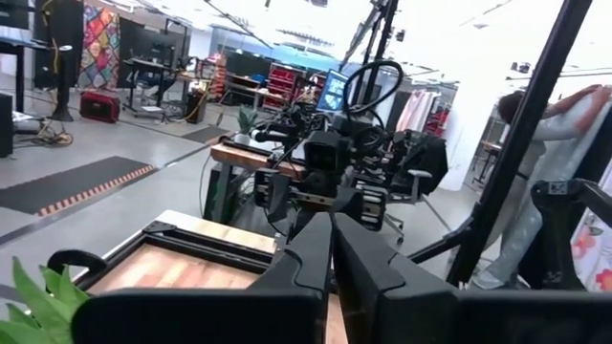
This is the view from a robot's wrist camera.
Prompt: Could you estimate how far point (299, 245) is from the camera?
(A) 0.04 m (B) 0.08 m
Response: B

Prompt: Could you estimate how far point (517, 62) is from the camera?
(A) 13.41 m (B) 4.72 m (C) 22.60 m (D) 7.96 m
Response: B

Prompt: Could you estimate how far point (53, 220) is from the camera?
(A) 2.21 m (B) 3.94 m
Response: A

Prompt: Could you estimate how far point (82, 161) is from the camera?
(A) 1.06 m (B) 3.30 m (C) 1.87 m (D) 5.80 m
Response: B

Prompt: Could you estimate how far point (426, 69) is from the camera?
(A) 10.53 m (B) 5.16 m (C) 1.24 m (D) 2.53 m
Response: B

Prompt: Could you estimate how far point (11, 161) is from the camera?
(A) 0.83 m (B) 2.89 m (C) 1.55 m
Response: B

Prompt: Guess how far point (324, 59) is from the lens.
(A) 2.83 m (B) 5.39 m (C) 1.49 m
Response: B

